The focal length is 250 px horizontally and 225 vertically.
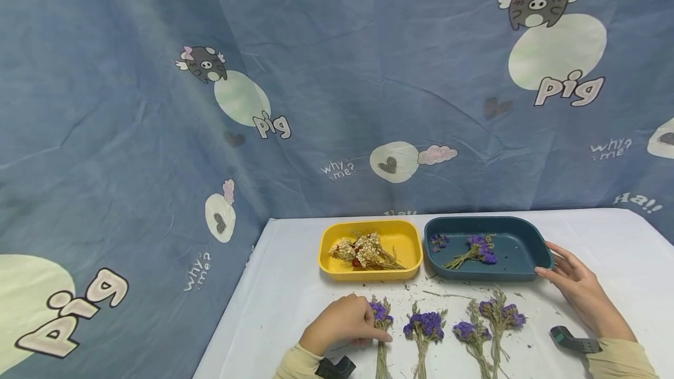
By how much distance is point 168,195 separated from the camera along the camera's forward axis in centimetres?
42.9

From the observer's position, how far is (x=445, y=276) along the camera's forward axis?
22.69 inches

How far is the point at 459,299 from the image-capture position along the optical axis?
0.539 metres

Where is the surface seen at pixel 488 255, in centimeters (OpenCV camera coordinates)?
(32.7, 17.0, 58.4)

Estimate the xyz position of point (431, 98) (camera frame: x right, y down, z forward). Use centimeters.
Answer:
(17.8, -20.9, 53.0)

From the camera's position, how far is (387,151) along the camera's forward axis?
1.953 feet

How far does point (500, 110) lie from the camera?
53.2 centimetres

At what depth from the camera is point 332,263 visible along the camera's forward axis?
2.141 ft

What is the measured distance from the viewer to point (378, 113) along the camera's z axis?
1.805 ft

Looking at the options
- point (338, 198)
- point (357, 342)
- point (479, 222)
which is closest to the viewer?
point (357, 342)

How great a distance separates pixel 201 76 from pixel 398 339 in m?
0.724

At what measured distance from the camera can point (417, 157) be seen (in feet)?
2.044

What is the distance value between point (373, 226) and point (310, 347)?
35.3 cm

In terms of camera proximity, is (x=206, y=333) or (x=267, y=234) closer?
(x=206, y=333)

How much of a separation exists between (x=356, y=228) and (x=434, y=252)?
20.8 cm

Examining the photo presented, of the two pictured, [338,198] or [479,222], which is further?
[338,198]

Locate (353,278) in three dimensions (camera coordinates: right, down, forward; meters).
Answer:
(0.019, 0.233, 0.601)

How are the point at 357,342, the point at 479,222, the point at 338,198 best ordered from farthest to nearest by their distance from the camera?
the point at 338,198, the point at 479,222, the point at 357,342

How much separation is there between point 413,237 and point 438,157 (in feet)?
0.778

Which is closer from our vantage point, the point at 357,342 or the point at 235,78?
the point at 357,342

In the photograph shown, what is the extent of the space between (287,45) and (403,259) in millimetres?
563

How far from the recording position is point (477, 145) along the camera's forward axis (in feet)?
1.928

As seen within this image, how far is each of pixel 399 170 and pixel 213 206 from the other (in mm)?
445
